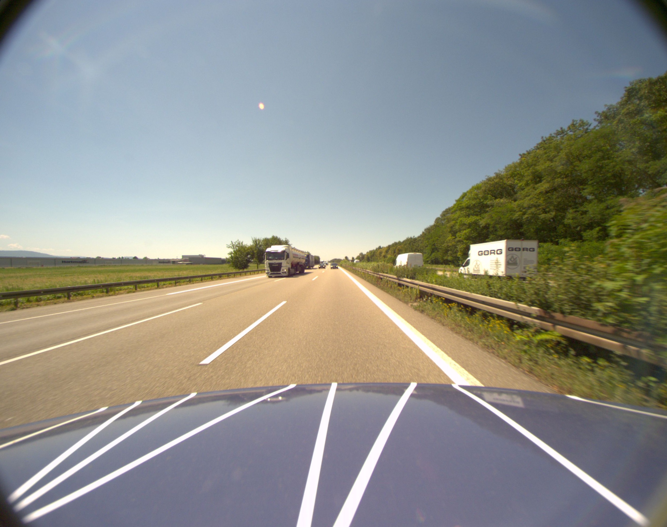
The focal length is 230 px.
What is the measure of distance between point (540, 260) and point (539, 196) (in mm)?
31483

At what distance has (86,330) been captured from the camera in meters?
6.45

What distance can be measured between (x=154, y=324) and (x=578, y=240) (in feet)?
67.8

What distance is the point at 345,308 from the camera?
8.45 m

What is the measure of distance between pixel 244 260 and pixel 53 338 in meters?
43.0

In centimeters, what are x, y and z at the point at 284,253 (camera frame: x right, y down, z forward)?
(-596, -149, 2791)

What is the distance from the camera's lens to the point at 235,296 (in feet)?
41.5

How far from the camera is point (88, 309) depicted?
9859 mm

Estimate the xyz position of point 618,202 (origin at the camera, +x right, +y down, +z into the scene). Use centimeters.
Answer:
(3112, -694, 2568)

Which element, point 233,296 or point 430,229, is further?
point 430,229

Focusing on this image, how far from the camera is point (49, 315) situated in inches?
343

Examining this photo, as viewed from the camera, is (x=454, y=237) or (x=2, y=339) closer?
(x=2, y=339)

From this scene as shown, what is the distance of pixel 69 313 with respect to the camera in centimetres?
905

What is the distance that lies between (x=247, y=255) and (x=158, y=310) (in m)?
40.6

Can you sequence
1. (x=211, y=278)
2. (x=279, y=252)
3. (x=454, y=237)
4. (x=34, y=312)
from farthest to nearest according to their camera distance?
(x=454, y=237)
(x=211, y=278)
(x=279, y=252)
(x=34, y=312)

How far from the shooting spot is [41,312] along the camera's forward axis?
9.54 meters

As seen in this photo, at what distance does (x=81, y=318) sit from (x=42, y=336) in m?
2.52

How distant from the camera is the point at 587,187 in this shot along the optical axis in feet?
95.7

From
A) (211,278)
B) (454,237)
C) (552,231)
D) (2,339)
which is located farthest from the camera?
(454,237)

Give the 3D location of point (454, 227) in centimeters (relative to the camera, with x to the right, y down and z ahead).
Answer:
(3181, -1015, 6238)

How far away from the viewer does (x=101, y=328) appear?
6.64 m

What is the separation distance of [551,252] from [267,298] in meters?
16.2

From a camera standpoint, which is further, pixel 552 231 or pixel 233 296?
pixel 552 231
